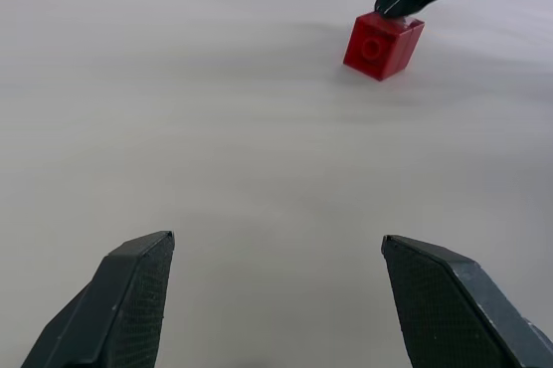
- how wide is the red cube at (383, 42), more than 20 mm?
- yes
